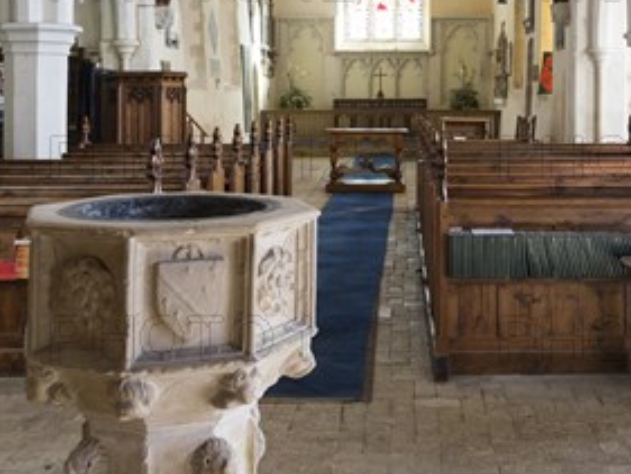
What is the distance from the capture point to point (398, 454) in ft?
13.8

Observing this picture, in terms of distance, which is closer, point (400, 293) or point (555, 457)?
point (555, 457)

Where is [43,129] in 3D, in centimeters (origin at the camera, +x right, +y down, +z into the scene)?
(-268, -106, 1031)

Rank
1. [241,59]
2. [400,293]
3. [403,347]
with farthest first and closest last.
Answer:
[241,59] > [400,293] > [403,347]

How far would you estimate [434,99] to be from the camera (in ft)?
88.2

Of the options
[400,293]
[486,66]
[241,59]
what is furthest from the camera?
[486,66]

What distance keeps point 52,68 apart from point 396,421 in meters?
6.81

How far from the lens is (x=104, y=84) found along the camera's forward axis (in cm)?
1353

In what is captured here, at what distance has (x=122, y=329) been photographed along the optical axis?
2.25 m

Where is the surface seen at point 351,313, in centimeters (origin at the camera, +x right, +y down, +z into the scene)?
(24, 50, 701)

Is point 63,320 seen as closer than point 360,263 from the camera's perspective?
Yes

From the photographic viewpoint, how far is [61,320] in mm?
2352

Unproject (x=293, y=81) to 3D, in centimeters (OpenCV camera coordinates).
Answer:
(-58, -399, 2709)

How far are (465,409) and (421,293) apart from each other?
2971 mm

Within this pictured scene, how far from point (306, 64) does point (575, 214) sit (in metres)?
22.1

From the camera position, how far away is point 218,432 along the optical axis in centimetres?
252

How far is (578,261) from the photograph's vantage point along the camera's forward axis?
213 inches

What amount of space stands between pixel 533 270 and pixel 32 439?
261cm

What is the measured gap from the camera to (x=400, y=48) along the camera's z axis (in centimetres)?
2707

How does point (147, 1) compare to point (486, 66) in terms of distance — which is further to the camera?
point (486, 66)

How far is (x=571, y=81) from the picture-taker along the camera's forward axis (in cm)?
1351

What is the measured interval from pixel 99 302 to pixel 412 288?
230 inches

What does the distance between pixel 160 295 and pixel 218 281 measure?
0.14 m
